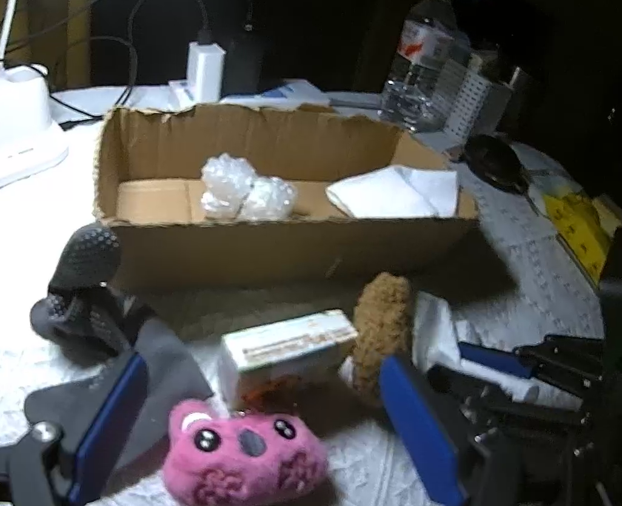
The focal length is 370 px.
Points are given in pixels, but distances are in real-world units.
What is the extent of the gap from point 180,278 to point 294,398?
0.311 feet

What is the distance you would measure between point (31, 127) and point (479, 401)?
408mm

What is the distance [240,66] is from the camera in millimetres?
359

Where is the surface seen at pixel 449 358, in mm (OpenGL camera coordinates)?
(93, -68, -226)

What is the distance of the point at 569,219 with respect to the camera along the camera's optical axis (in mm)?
396

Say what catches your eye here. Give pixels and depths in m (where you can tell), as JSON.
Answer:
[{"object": "pink plush toy", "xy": [244, 461], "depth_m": 0.135}, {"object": "dark grey sock", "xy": [82, 290], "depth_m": 0.160}, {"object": "white cloth", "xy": [397, 193], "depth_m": 0.287}, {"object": "water bottle", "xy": [425, 59]}, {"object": "open cardboard box", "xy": [294, 247], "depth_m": 0.209}, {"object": "small carton", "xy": [288, 350], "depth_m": 0.164}]

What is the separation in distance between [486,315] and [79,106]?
1.490 ft

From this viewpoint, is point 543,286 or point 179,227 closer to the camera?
point 179,227

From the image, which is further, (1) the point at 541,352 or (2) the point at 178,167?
(2) the point at 178,167

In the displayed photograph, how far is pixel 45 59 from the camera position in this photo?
382mm

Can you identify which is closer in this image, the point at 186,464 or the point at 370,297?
the point at 186,464

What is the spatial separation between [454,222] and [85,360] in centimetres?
25.0

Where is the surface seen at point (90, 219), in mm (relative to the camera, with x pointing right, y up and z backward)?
(-160, 25, -236)

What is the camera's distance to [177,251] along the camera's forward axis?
0.598 feet

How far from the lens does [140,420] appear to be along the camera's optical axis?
14.9cm

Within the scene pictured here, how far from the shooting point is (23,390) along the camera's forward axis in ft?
0.468

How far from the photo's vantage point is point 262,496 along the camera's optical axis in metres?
0.133

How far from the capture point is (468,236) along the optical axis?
359mm
